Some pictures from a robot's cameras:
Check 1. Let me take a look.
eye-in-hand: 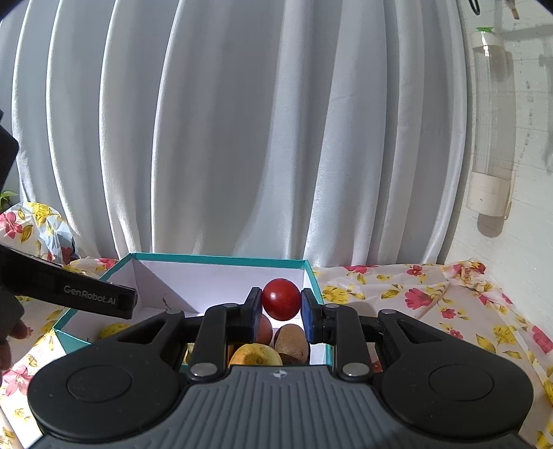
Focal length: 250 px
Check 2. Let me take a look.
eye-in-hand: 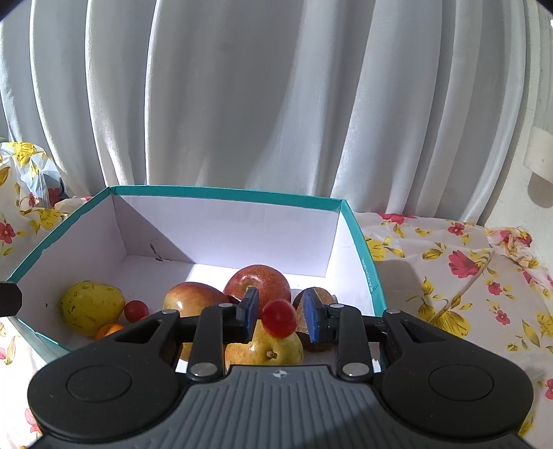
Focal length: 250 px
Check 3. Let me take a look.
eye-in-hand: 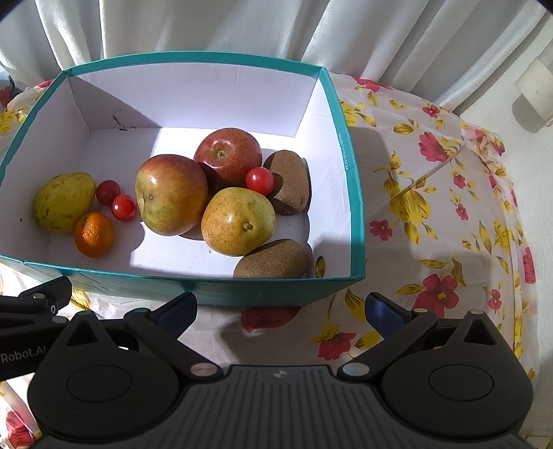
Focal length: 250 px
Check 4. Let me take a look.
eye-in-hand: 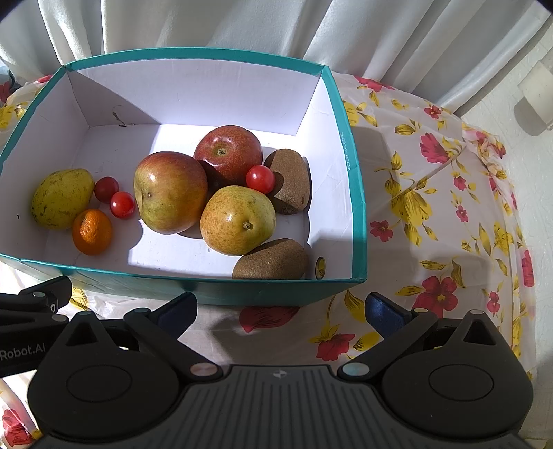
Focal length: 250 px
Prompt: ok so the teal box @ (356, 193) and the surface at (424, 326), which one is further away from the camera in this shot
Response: the teal box @ (356, 193)

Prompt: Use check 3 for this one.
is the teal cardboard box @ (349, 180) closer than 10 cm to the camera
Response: no

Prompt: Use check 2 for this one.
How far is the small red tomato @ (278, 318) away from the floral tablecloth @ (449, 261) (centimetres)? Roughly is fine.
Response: 36 cm

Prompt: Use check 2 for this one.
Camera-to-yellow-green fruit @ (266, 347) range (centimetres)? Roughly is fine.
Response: 16 cm

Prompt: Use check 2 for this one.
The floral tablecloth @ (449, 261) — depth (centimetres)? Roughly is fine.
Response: 36 cm

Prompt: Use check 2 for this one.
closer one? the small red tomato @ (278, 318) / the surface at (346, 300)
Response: the small red tomato @ (278, 318)

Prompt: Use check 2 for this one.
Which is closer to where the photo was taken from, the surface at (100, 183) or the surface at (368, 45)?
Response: the surface at (368, 45)

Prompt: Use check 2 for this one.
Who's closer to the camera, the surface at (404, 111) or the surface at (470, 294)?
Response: the surface at (470, 294)

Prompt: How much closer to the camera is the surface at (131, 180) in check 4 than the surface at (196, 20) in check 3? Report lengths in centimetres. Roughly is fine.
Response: 4 cm

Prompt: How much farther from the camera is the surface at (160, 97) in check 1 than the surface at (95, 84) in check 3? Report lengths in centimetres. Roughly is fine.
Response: 20 cm

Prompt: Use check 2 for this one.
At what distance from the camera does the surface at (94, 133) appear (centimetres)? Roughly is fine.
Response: 35 cm

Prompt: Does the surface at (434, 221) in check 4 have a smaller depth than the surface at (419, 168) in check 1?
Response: yes

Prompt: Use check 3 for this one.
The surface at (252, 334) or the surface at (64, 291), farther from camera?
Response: the surface at (252, 334)

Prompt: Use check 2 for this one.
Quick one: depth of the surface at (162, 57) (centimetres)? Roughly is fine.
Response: 29 cm

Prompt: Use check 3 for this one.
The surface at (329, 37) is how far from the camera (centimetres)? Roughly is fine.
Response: 33 cm

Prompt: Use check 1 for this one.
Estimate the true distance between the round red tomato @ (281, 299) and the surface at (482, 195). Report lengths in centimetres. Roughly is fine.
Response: 49 cm

